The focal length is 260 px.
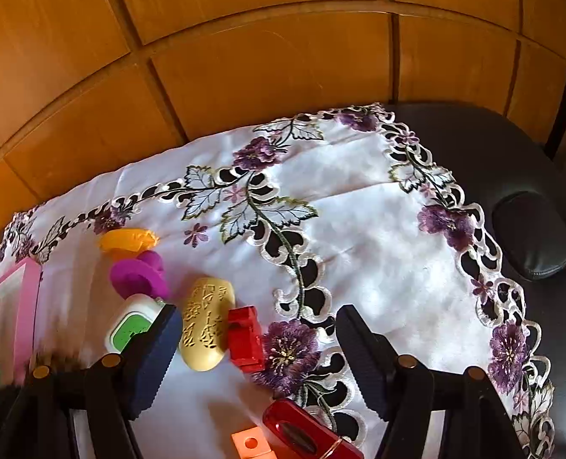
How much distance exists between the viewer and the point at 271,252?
9.12 inches

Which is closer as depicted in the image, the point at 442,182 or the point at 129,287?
the point at 129,287

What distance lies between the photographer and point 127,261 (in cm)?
18.8

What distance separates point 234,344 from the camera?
0.516 ft

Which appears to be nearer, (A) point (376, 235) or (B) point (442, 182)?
(A) point (376, 235)

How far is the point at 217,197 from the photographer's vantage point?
11.07 inches

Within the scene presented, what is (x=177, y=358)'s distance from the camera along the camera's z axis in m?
0.181

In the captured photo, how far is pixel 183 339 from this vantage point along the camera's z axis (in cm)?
16.7

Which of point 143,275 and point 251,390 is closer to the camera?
point 251,390

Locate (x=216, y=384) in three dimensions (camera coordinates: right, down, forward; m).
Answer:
(-0.048, 0.116, 0.166)

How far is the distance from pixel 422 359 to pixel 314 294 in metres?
0.102

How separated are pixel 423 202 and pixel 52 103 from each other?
56.1 centimetres

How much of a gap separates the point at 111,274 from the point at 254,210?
0.498ft

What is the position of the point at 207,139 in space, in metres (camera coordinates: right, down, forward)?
(-0.108, -0.133, 0.355)

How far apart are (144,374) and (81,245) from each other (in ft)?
0.997

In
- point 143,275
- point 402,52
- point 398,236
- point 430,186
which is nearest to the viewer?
point 143,275

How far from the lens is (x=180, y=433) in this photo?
141 mm

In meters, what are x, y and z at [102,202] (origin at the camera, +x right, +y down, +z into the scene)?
(-0.260, -0.041, 0.314)

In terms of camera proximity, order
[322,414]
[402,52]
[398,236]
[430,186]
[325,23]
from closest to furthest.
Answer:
[322,414]
[398,236]
[430,186]
[325,23]
[402,52]

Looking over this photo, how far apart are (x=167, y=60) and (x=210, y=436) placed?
0.447m

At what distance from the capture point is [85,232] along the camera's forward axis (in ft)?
0.933

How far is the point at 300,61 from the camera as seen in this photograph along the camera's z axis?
0.342 meters

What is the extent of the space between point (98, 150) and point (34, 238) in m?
0.204
